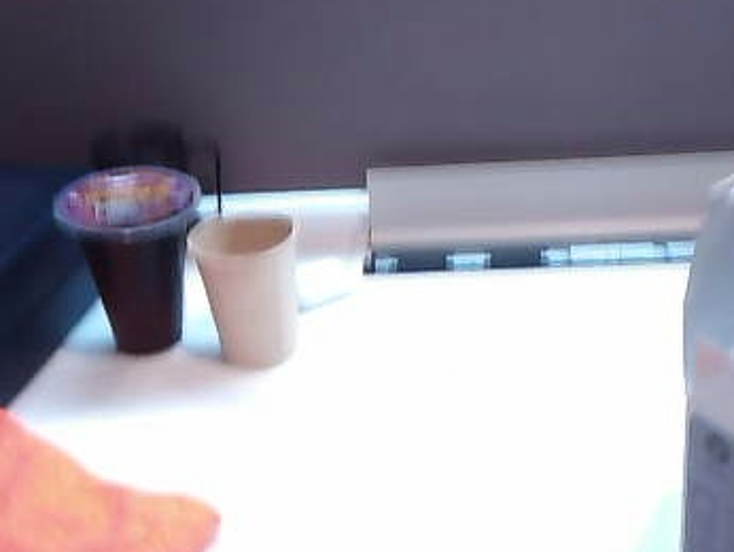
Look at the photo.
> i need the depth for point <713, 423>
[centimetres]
Roughly 31.7 cm.
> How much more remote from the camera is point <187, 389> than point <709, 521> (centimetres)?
I'd say 31.5 cm.
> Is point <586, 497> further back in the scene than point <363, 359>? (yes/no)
No
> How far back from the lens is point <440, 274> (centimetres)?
The depth is 76.3 cm.
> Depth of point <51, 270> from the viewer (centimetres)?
69.8 cm from the camera.
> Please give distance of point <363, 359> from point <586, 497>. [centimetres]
Straight line: 19.8 cm.
